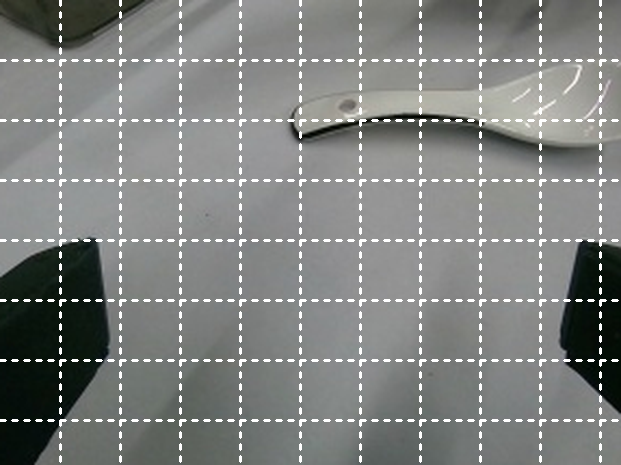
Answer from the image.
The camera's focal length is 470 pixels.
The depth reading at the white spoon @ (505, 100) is 18.0 centimetres.
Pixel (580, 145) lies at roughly 16.9 centimetres from the camera.
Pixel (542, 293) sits 14.7 centimetres from the camera.
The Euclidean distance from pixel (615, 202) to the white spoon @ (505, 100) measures 5.4 centimetres.
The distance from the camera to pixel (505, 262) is 15.2 centimetres.
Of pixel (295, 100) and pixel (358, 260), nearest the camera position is pixel (358, 260).
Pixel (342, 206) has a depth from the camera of 15.8 centimetres.
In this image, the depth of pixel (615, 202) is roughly 17.2 centimetres.
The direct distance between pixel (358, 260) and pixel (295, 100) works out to 7.5 centimetres.
